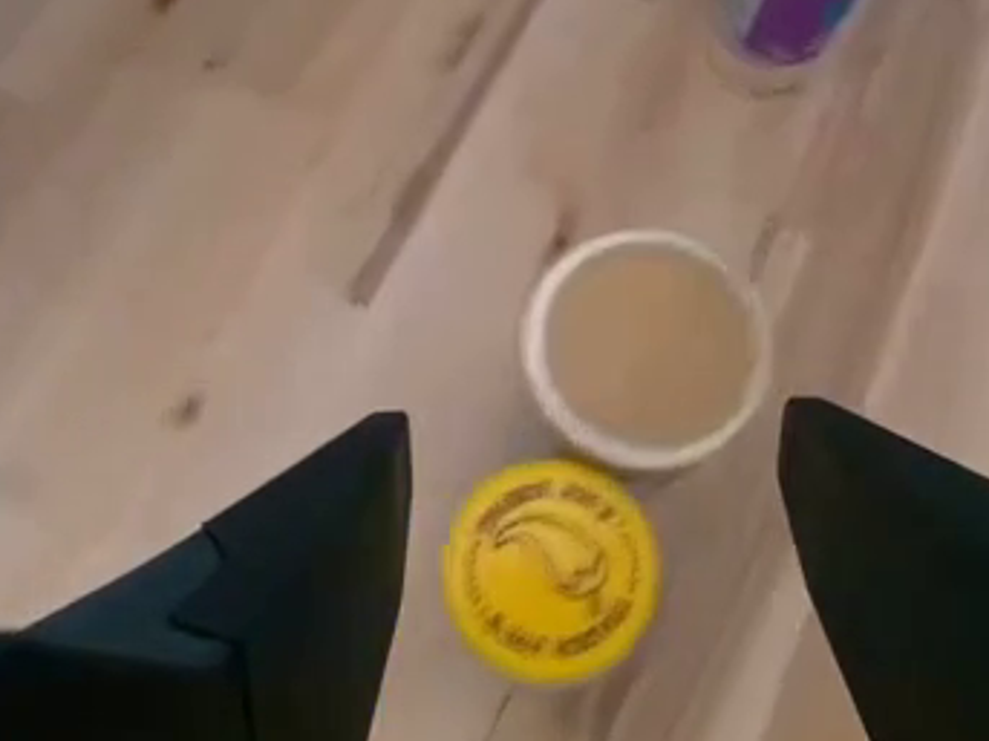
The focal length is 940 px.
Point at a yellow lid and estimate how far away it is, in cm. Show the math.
Pixel: (552, 578)
Edges: (550, 459), (550, 684)
Size in pixels = 684 − 459 = 225 px
Real size ≈ 4.8 cm
Distance = focal length × real size / size in pixels = 940 × 4.8 / 225 = 20.1 cm
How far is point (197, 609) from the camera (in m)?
0.06
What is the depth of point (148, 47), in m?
0.37
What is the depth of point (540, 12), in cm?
37.6
